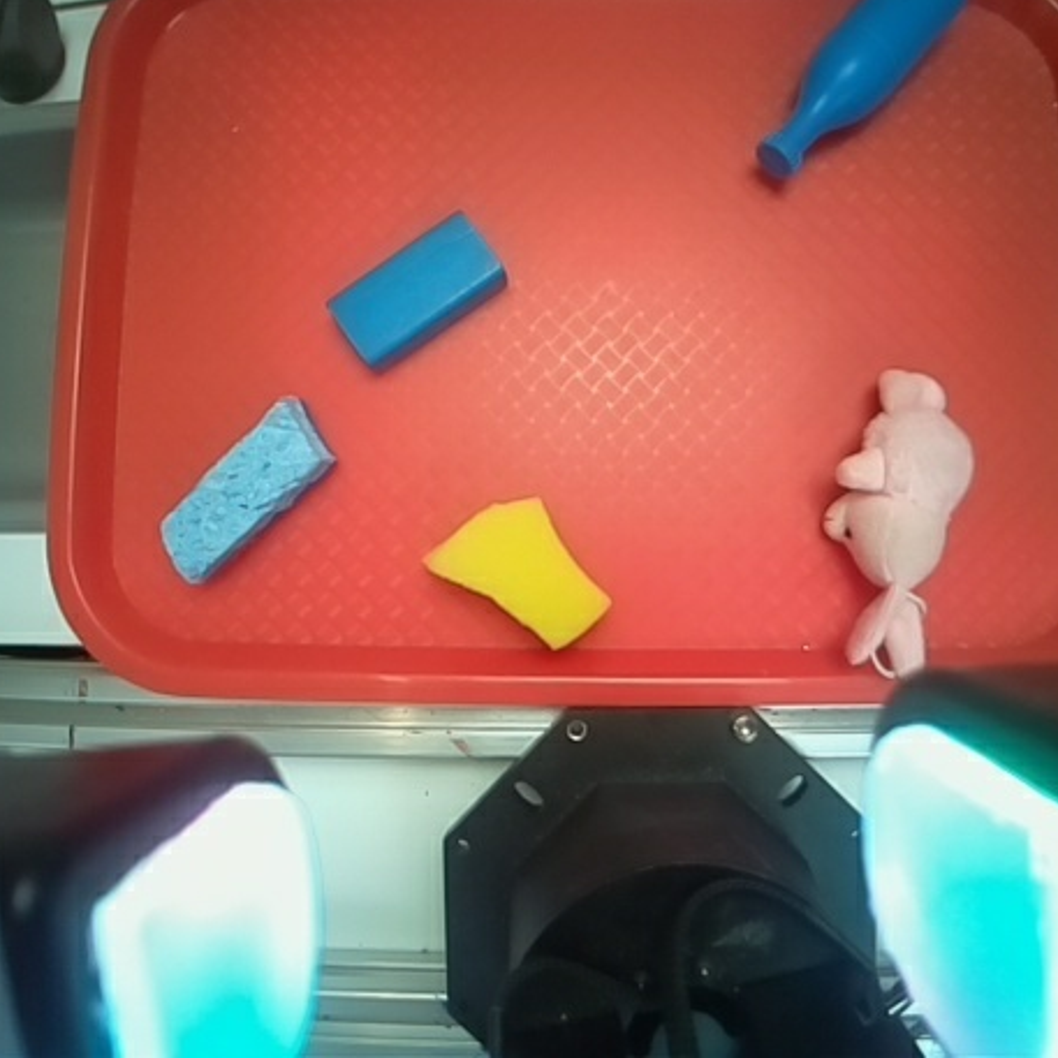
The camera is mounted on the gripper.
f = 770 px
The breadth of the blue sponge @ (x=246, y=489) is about 3 centimeters.
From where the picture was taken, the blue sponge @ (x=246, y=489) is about 27 centimeters away.
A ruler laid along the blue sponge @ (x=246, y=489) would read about 7 centimeters.
